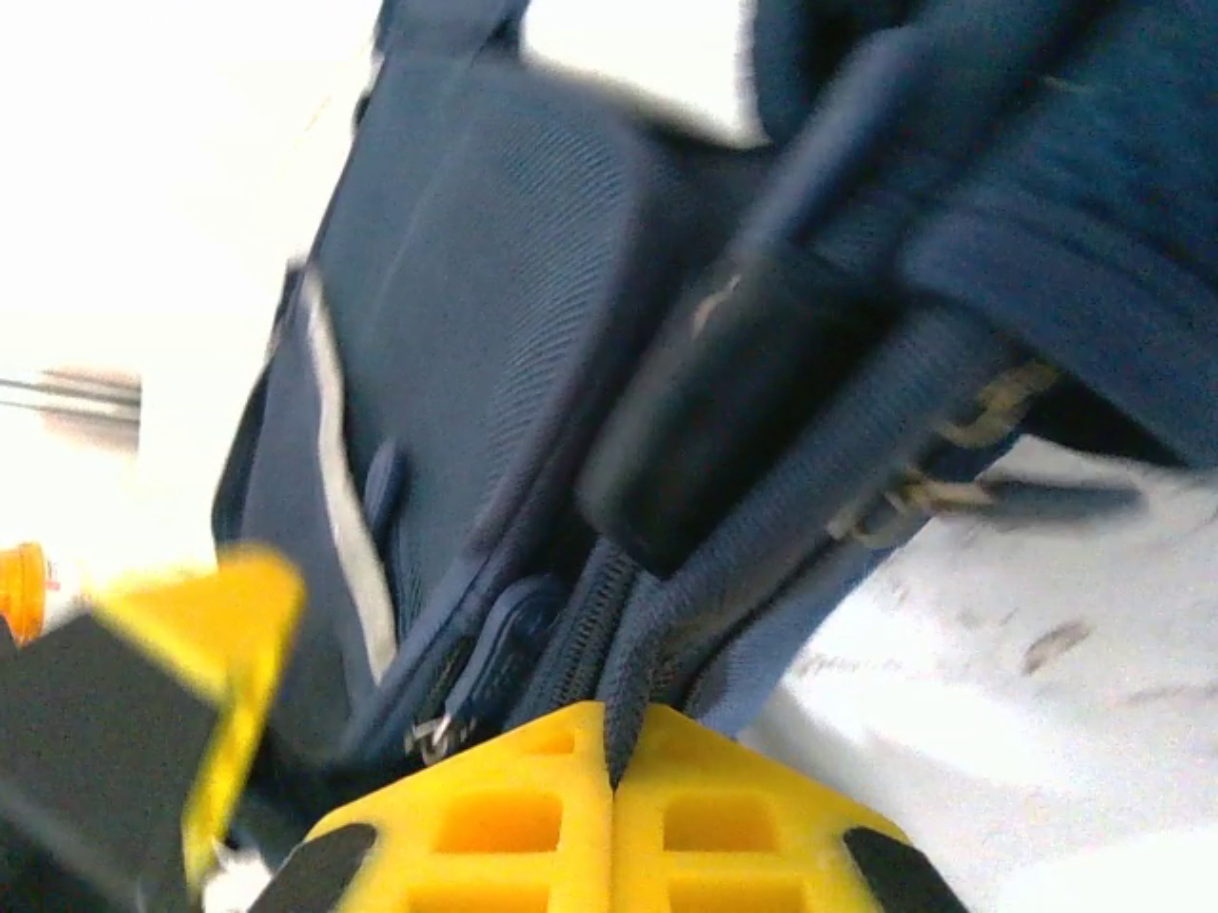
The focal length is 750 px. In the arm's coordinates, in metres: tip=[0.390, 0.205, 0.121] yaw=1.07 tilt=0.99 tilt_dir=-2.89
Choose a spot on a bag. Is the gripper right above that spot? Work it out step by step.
Bag: pixel (767, 331)
Going straight down, the gripper lands at: (957, 701)
Error right in the picture ≈ 0.031 m (measured in the arm's xy plane; from this camera angle, the point appears left of the landing spot)
Error up in the picture ≈ 0.044 m
Picture right, in the arm's axes = (cos(yaw), sin(yaw)) = (cos(1.07), sin(1.07)) = (0.480, 0.877)
Picture up, in the arm's axes = (-sin(yaw), cos(yaw)) = (-0.877, 0.480)
Move = error right × picture right + error up × picture up = 0.031 × (0.480, 0.877) + 0.044 × (-0.877, 0.480) = (-0.024, 0.048) m
Goal = tip + move = (0.390, 0.205) + (-0.024, 0.048) = (0.366, 0.253) m
Distance to move = √((-0.024)² + 0.048²) = 0.054 m
Lined up (within 0.02 m)? 0.054 ≥ 0.02, so no
